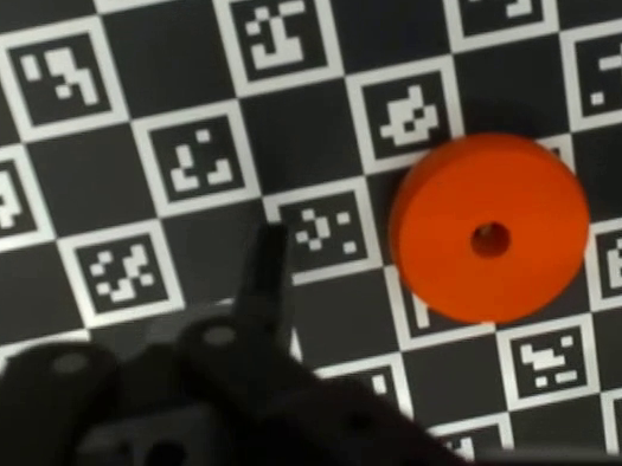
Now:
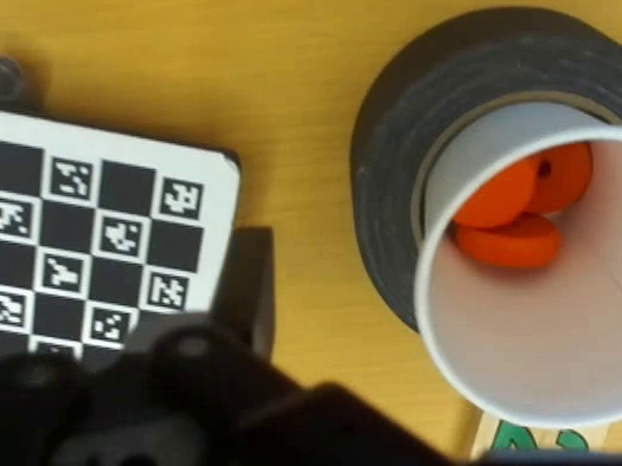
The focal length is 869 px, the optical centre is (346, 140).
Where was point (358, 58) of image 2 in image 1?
out of view
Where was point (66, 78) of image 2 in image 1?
out of view
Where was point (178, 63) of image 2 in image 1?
out of view
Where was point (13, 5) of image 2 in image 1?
out of view
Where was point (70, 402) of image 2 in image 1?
on the gripper
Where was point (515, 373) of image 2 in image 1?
out of view
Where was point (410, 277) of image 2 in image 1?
out of view
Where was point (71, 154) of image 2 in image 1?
out of view
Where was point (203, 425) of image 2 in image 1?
on the gripper
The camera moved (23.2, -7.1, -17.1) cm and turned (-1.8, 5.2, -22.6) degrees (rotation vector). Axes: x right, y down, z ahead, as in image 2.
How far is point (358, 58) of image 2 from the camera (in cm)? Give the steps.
Same point in image 1: out of view, so can't triangulate
Depth by eye ≈ 32.2 cm
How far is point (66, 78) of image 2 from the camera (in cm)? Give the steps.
Same point in image 1: out of view, so can't triangulate
Depth by eye ≈ 32.2 cm
